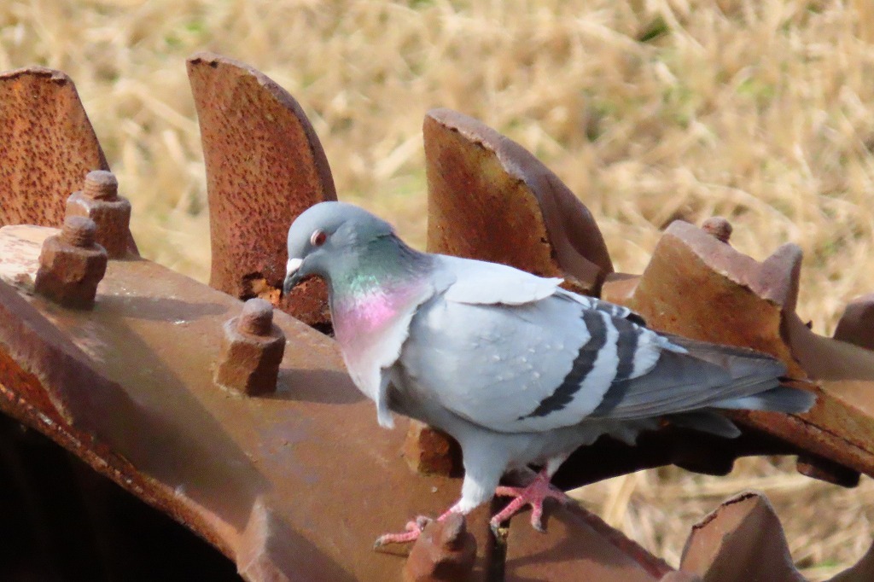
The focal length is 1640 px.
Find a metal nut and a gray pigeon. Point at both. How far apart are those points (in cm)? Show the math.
Metal nut: pixel (251, 351), depth ≈ 90.1 cm
Gray pigeon: pixel (511, 355), depth ≈ 93.5 cm
Gap in the image plane ≈ 14.5 cm
Depth gap = 93.5 - 90.1 = 3.4 cm
Distance = sqrt(gap in the image plane^2 + depth gap^2) = sqrt(14.5^2 + 3.4^2) = 14.9 cm
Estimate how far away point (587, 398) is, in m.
0.948
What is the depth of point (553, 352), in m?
0.948
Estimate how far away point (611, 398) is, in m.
0.954
